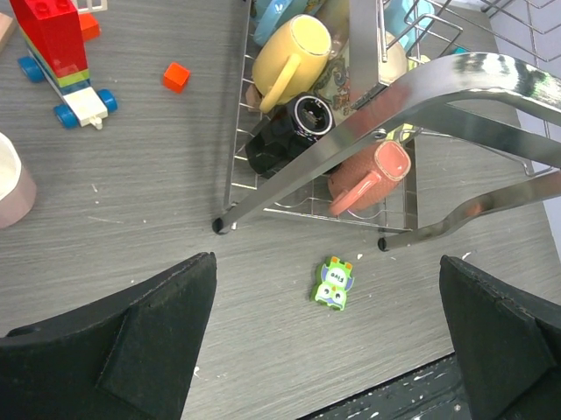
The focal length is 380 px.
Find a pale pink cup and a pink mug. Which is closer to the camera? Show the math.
Pale pink cup: pixel (9, 201), depth ≈ 32.8 cm
Pink mug: pixel (372, 171), depth ≈ 46.7 cm
Compare the depths: 32.8 < 46.7
Closer: pale pink cup
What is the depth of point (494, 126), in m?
0.231
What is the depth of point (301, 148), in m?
0.428
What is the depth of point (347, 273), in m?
0.558
